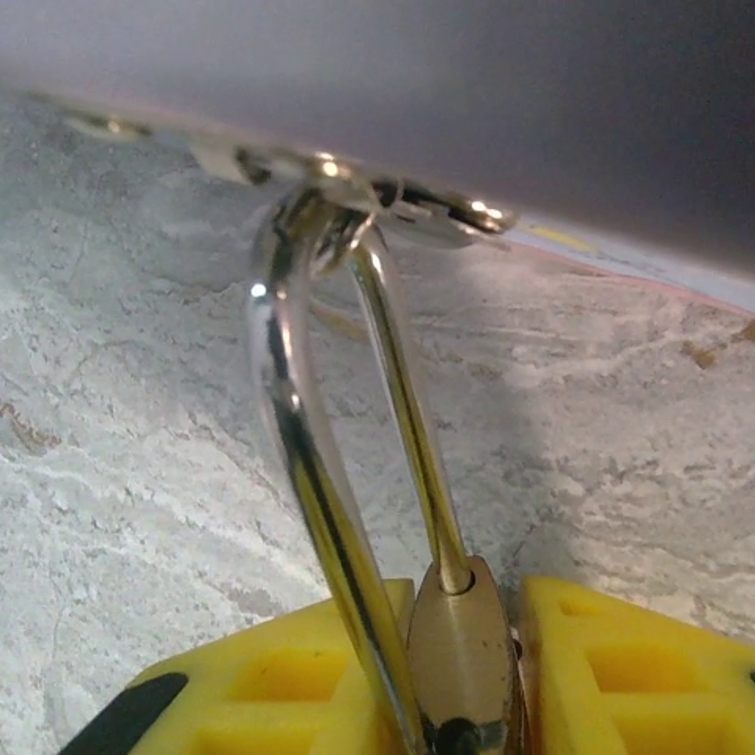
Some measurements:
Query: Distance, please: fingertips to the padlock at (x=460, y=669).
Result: about 1.8 centimetres
